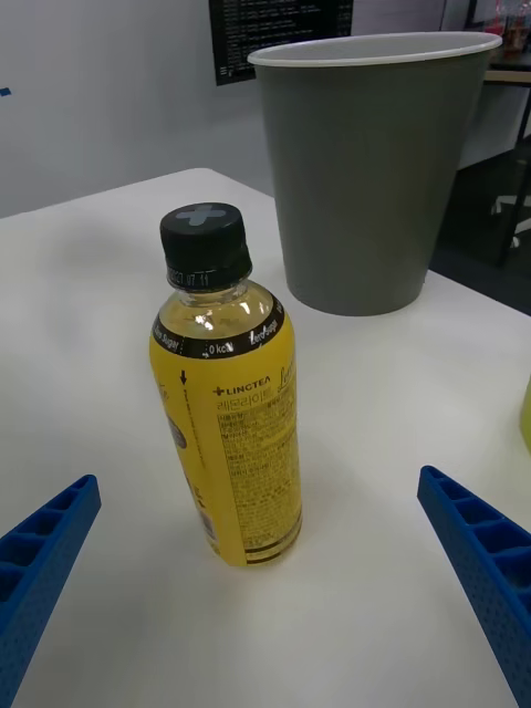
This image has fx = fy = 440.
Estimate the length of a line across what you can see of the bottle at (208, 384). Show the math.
Actual size ≈ 5.7 cm
Edges: (158, 387), (294, 381)
Size in the image = √((294 - 158)² + (387 - 381)²) = 136 px
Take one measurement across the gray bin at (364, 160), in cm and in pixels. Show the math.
Actual size ≈ 28.1 cm
Edges: (373, 35), (403, 306)
Size in the image = √((403 - 373)² + (306 - 35)²) = 273 px
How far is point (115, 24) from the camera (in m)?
1.389
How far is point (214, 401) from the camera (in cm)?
16.8
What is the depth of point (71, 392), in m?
0.397
